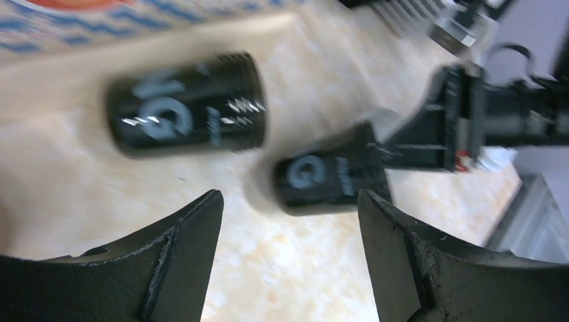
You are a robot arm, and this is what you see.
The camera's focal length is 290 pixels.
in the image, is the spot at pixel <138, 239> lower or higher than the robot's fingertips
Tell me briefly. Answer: The spot at pixel <138, 239> is lower in the image.
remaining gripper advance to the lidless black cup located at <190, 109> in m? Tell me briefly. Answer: 0.080 meters more.
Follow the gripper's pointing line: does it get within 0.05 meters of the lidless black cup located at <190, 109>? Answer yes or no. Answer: No.
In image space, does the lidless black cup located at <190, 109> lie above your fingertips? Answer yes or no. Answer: Yes.
